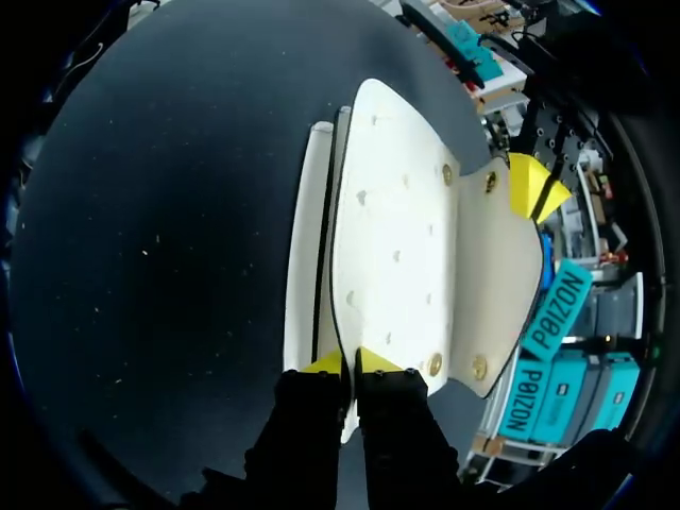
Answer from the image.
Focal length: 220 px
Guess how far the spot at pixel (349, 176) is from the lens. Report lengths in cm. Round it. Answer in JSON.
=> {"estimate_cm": 11}
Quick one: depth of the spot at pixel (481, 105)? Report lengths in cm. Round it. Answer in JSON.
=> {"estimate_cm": 228}
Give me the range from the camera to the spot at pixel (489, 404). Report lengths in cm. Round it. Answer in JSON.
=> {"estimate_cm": 63}
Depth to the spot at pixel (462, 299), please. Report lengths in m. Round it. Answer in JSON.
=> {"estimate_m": 0.18}
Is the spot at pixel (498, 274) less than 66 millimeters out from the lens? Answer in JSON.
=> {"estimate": false}
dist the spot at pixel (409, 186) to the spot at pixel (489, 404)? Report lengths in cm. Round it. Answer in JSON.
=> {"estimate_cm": 92}
